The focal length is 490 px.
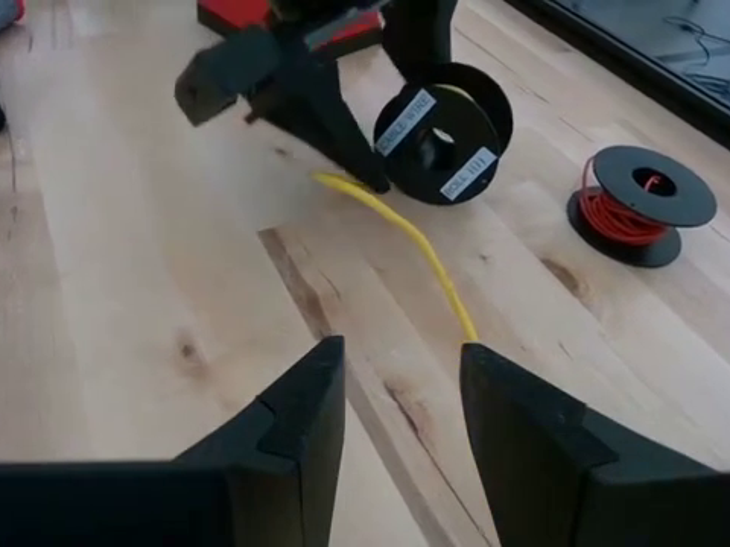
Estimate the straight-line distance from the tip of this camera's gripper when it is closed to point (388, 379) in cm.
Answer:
9.8

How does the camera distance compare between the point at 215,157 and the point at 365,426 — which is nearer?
the point at 365,426

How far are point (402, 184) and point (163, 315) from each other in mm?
138

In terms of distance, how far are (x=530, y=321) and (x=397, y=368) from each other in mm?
72

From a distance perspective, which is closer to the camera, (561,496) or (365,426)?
(561,496)

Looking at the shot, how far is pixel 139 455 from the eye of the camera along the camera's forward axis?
0.171 meters

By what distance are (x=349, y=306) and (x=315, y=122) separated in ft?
0.299

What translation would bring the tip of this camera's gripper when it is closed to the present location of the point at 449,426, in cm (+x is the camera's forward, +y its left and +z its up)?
(8.5, -2.4, -4.1)

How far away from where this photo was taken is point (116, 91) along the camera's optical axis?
0.311 metres

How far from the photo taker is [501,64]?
0.414 m

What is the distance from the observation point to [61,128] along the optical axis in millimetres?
281

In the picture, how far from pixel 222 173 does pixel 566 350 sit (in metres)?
0.200

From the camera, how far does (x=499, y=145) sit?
25.9 centimetres

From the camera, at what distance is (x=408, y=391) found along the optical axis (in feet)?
0.663

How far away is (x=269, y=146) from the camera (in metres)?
0.296

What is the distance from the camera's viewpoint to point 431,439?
190 millimetres

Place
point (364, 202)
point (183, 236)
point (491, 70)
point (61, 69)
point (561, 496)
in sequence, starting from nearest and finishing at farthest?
point (561, 496)
point (183, 236)
point (364, 202)
point (61, 69)
point (491, 70)

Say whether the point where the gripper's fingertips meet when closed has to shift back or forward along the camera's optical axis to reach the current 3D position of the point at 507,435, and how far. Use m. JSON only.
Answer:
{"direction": "back", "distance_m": 0.029}

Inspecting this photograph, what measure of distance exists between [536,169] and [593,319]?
11.9 cm

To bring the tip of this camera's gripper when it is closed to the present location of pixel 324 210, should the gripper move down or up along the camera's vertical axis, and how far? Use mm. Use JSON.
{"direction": "up", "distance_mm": 53}

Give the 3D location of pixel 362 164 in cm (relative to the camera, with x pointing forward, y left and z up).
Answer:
(24.8, 0.1, 5.5)

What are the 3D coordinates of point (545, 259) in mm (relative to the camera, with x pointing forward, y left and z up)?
(265, -97, 8)

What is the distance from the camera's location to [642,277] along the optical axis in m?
0.266

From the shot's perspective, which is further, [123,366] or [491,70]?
[491,70]

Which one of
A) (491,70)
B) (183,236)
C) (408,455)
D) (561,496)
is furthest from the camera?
(491,70)

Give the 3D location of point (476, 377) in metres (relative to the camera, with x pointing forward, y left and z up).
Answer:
(0.092, -0.021, -0.020)

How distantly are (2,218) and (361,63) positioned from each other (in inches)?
10.43
